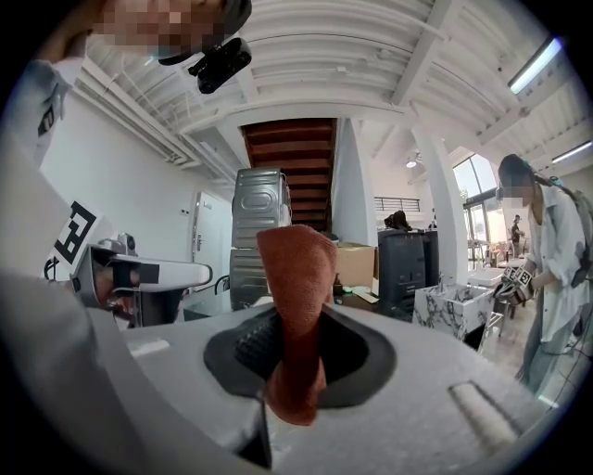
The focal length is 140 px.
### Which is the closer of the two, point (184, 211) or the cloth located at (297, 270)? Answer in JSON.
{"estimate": "cloth located at (297, 270)"}

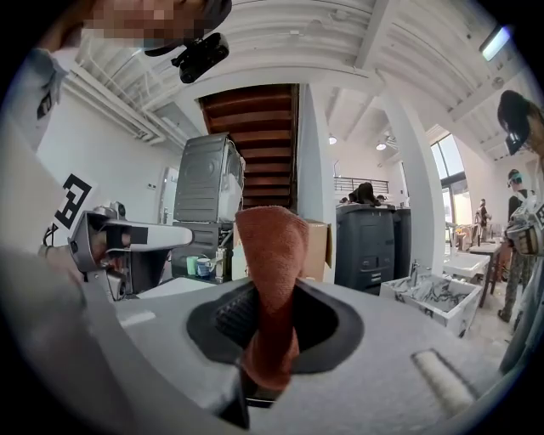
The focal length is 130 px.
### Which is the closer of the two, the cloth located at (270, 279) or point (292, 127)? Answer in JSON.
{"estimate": "cloth located at (270, 279)"}

